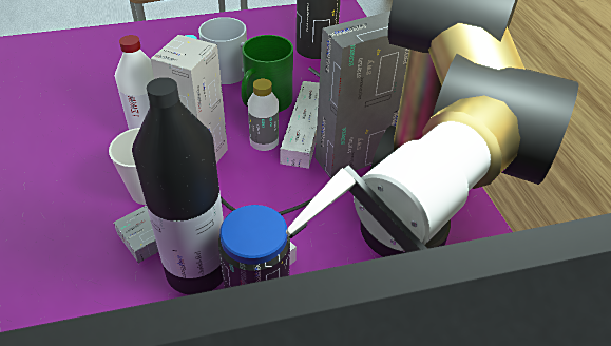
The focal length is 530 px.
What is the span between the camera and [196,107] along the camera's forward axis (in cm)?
75.8

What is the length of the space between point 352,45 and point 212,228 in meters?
0.296

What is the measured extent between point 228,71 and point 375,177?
2.266ft

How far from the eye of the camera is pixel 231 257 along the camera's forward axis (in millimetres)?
583

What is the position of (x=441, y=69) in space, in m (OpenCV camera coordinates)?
(0.128, -0.098, 0.501)

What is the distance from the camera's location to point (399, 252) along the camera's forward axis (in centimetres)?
73.4

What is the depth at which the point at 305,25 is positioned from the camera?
1057mm

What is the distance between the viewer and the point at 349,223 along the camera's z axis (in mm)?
802

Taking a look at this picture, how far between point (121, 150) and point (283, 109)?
31.5 cm

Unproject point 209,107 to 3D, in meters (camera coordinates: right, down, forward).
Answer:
(-0.146, -0.100, 0.794)

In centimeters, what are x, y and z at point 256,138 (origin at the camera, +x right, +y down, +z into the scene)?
(-8.2, -5.8, 88.9)

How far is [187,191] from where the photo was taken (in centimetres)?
56.7

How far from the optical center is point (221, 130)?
857mm

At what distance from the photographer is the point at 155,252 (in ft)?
2.461

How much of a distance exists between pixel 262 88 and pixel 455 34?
15.78 inches

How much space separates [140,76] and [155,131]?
0.310 metres

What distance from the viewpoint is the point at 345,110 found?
76.9cm
